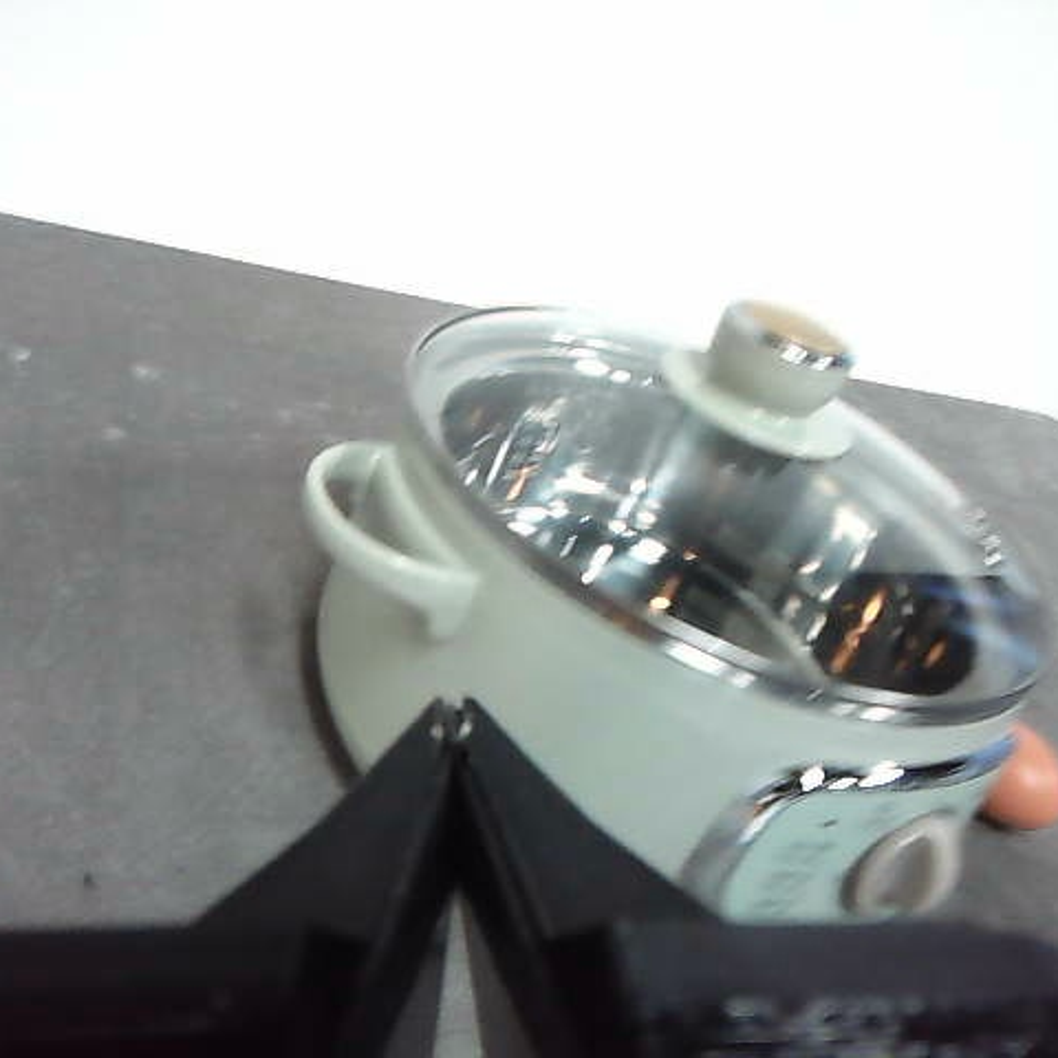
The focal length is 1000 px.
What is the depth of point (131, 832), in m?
0.327
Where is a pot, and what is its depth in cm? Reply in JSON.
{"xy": [613, 706], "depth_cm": 27.3}
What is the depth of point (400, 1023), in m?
0.090
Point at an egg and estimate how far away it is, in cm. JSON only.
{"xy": [1028, 779], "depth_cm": 45.5}
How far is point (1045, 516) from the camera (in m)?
0.811
